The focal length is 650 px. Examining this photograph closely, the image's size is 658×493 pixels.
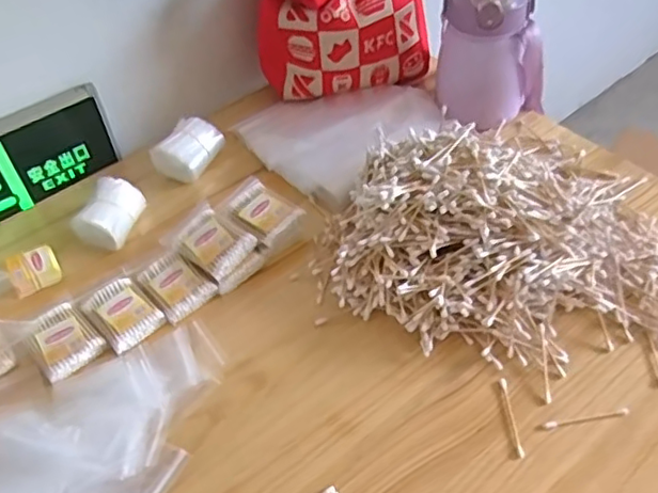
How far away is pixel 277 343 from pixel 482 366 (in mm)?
190

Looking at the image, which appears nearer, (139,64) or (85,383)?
(85,383)

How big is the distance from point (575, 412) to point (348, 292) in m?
0.226

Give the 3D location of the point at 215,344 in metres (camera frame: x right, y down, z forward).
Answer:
(-0.107, 0.092, 0.609)

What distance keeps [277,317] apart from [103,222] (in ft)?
0.721

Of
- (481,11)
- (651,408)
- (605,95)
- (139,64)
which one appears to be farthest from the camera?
(605,95)

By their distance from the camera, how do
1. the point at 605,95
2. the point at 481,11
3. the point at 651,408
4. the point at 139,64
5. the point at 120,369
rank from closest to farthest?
1. the point at 651,408
2. the point at 120,369
3. the point at 481,11
4. the point at 139,64
5. the point at 605,95

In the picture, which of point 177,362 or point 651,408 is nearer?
point 651,408

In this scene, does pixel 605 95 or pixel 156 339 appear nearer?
pixel 156 339

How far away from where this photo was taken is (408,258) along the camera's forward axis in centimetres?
62.1

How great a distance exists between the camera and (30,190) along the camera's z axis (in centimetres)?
76.0

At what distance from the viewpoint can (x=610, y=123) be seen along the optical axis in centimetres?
181.9

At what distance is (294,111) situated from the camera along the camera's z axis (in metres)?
0.838

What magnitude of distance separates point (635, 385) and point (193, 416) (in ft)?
1.254

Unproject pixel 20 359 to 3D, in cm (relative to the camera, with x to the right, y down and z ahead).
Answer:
(-29.5, 10.8, 62.2)

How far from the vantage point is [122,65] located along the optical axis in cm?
76.9

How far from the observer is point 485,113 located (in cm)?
76.8

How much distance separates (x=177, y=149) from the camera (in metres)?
0.750

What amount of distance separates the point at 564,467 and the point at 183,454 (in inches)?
12.22

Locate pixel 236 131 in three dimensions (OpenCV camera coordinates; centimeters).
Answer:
(-11.8, -14.7, 82.6)

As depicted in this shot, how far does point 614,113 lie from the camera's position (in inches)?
71.20

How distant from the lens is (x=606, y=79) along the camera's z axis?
177.0cm

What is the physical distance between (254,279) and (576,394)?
1.061 ft
